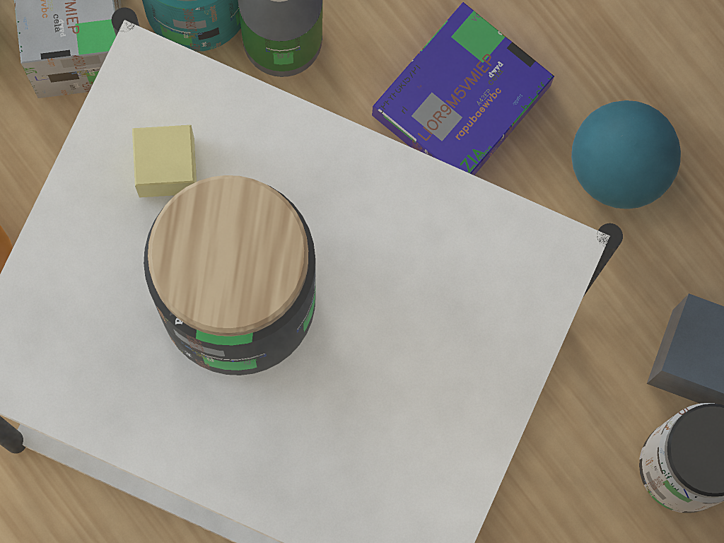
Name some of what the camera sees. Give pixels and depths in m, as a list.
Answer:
- ball [626,154]: 1.492 m
- block [163,160]: 1.225 m

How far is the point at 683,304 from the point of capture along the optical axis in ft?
4.884

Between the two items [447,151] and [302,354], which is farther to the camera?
[447,151]

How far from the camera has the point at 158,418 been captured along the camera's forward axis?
1.233m

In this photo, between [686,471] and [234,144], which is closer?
[234,144]

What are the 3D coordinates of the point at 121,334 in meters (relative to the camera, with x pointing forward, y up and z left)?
(1.240, -0.034, 0.128)

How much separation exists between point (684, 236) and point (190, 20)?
0.359 m

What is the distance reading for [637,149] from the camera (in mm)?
1492

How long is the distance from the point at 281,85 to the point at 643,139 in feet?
0.821

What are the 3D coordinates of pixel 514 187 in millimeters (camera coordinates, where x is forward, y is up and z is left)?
(1559, 57, -102)

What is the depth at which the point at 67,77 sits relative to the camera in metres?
1.521

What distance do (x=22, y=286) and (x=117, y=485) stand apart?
0.291 meters

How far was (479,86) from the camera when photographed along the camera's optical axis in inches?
60.69

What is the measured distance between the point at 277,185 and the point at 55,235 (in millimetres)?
122

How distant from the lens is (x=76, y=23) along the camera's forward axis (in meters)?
1.478

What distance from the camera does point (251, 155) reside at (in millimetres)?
1258

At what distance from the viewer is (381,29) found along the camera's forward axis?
1.576 metres

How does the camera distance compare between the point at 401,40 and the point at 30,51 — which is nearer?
the point at 30,51
